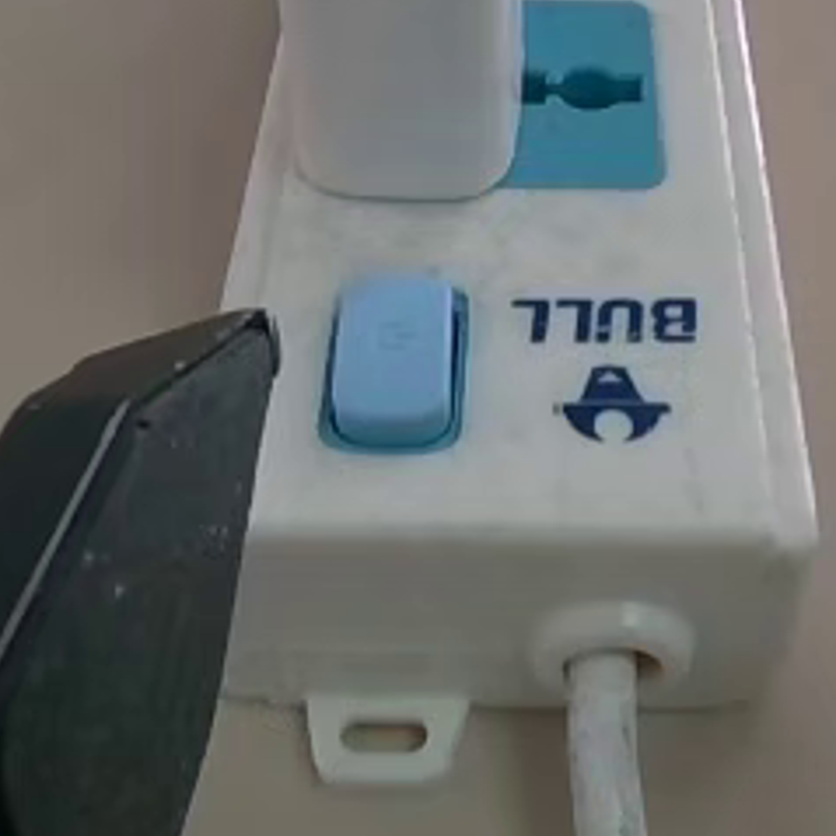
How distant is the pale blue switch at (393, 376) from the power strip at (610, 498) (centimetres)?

2.3 centimetres.

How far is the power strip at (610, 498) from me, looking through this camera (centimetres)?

12.4 centimetres.

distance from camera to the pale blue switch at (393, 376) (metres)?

0.128 metres.

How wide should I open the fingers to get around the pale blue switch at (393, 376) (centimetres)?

1.2 centimetres.

